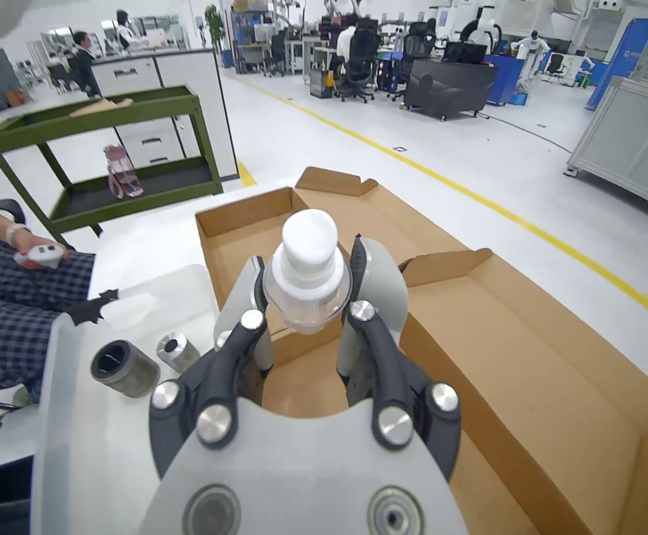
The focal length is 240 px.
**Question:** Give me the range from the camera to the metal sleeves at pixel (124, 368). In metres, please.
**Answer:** 0.28 m

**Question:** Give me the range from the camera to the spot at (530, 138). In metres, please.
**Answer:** 2.89 m

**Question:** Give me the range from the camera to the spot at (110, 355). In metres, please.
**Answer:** 0.30 m

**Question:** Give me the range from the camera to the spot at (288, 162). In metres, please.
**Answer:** 2.26 m

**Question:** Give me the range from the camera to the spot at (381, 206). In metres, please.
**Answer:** 0.61 m

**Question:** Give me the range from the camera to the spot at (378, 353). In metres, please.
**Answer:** 0.08 m

